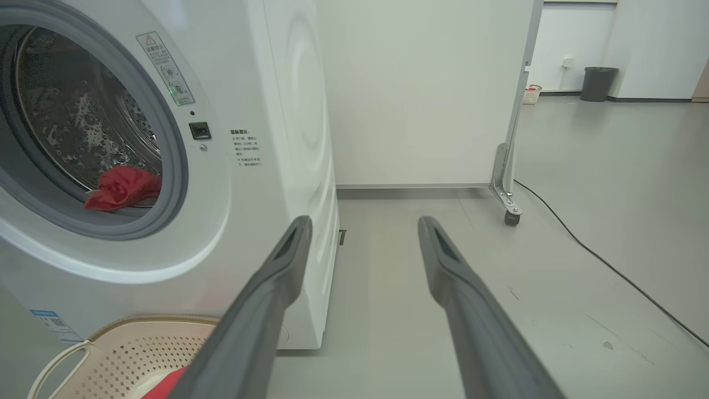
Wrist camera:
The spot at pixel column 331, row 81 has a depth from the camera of 82.4 centimetres.
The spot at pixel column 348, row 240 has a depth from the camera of 87.1 centimetres.
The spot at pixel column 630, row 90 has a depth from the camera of 251.2 centimetres.
